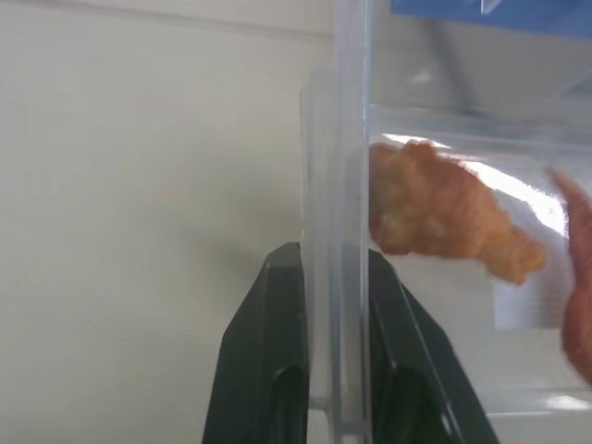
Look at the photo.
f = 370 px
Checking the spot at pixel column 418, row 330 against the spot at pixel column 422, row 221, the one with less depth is the spot at pixel column 418, row 330.
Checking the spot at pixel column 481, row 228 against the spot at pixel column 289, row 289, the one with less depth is the spot at pixel column 289, row 289.
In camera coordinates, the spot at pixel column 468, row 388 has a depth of 6.0 centimetres.
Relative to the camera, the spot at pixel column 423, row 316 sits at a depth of 6.9 centimetres.
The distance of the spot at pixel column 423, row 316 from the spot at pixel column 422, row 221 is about 3.9 centimetres.
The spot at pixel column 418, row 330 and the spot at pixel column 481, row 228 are 5.3 centimetres apart.
